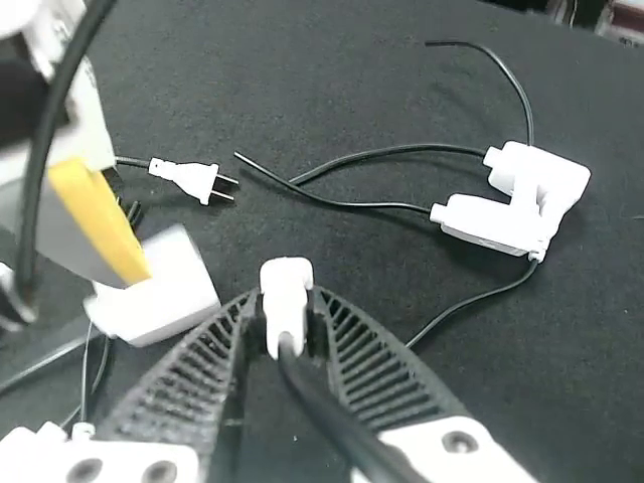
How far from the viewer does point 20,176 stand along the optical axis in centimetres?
10.7

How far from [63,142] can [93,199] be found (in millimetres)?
16

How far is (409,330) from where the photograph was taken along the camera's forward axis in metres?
0.241

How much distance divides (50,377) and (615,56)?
16.78 inches

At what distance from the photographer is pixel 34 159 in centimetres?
10.4

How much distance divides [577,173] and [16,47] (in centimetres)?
26.5

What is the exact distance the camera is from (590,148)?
30.0cm

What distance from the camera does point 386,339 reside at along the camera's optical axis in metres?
0.108

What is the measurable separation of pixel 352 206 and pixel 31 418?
199mm

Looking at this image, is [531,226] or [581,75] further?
[581,75]

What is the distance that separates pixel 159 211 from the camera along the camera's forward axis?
277mm

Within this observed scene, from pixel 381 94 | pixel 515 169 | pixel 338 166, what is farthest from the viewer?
pixel 381 94

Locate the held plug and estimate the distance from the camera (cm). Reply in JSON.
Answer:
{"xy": [285, 300], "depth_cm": 12.9}

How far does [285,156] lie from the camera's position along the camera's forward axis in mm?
298

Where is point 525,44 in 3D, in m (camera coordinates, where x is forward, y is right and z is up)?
(0.349, 0.159, 0.145)

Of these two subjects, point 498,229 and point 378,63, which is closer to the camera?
point 498,229

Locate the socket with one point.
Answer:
[157,289]

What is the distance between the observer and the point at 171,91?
1.072 ft

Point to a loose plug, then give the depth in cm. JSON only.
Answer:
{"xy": [190, 178], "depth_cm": 27.1}

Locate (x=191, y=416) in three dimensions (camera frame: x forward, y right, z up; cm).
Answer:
(8.5, -2.3, -3.4)
